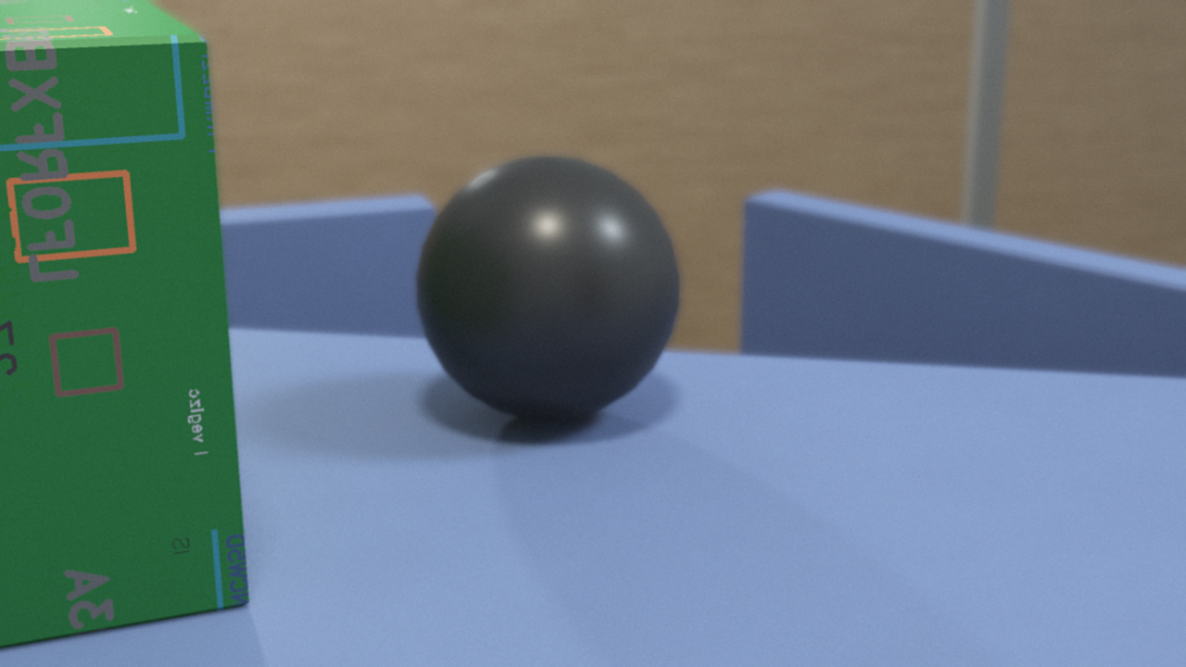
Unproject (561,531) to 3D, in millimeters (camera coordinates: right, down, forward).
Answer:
(-4, 27, 211)

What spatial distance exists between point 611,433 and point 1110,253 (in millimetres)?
4600

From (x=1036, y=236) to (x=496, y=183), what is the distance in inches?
176.97

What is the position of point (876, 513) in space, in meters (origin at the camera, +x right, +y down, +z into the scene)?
(0.040, 0.025, 0.216)

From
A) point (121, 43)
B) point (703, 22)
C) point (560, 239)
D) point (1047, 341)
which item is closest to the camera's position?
point (121, 43)

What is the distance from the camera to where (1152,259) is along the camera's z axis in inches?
181.23

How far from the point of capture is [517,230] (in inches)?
9.08

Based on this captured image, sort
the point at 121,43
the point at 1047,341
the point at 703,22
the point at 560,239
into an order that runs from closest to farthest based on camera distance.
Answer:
the point at 121,43
the point at 560,239
the point at 1047,341
the point at 703,22

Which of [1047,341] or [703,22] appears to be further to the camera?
[703,22]

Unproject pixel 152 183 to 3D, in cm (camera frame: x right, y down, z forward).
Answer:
(-4.9, -1.7, 17.1)

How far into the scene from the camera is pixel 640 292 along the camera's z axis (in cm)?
23.4

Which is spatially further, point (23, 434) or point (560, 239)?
point (560, 239)

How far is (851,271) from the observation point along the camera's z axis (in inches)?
15.69

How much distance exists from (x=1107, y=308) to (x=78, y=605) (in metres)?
0.244

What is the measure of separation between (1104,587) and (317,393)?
0.442ft

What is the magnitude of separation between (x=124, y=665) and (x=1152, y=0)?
460.7 cm

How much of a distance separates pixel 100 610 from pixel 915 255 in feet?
0.816

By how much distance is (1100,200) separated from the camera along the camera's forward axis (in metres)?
4.524

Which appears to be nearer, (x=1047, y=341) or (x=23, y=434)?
(x=23, y=434)

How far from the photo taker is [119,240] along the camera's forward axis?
17.1cm

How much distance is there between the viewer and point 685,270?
4402 millimetres

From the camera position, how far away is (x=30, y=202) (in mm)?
167

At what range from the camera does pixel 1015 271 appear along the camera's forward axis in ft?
1.187
